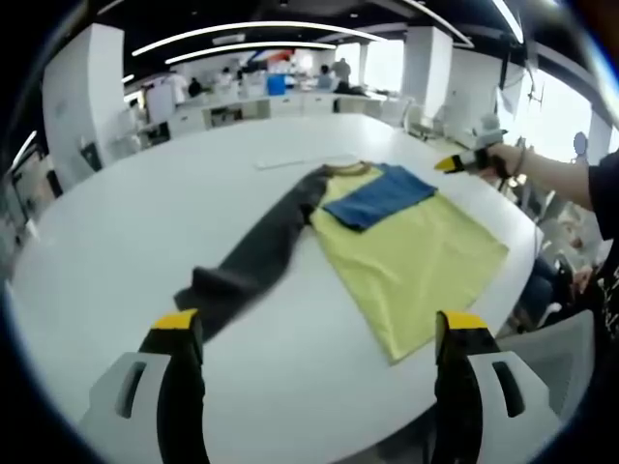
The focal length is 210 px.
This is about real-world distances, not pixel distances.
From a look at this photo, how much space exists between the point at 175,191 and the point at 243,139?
0.37 metres

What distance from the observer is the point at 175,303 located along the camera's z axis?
217 millimetres

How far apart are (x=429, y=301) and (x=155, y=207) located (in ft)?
1.87

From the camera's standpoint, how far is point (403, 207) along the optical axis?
38.8cm

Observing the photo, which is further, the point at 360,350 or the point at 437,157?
the point at 437,157

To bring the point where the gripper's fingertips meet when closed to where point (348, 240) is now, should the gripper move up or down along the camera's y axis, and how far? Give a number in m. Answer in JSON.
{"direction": "up", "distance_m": 0.032}

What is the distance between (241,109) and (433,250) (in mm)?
4785

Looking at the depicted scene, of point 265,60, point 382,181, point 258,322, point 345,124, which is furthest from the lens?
point 265,60

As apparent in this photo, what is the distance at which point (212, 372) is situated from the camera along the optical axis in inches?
6.34

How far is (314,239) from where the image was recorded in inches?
12.65

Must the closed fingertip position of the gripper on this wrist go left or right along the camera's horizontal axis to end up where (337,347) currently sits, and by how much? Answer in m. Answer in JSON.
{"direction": "right", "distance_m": 0.024}

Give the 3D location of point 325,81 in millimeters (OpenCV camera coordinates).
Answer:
(165, -2990, 3440)

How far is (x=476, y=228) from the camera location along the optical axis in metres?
0.35

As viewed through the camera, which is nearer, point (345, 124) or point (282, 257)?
point (282, 257)

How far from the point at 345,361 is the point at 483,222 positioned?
1.440ft

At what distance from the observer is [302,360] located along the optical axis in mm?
186

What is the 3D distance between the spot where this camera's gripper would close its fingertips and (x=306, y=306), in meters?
0.12

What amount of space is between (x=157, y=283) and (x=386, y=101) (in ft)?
9.19

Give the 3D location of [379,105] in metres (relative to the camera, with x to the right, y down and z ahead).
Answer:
(0.837, -1.642, 2.331)

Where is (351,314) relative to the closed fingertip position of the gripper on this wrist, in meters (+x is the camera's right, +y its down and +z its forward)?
(0.044, 0.053, 0.105)

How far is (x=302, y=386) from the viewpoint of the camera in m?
0.16

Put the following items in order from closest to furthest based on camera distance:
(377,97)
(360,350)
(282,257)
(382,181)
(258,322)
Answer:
(360,350), (258,322), (282,257), (382,181), (377,97)

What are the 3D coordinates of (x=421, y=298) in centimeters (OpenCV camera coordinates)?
(14.0, 9.5, 24.1)

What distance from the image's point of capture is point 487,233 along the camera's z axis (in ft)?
1.13

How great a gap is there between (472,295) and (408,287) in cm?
11.7

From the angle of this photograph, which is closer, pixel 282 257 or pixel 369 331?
pixel 369 331

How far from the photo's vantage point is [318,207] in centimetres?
36.9
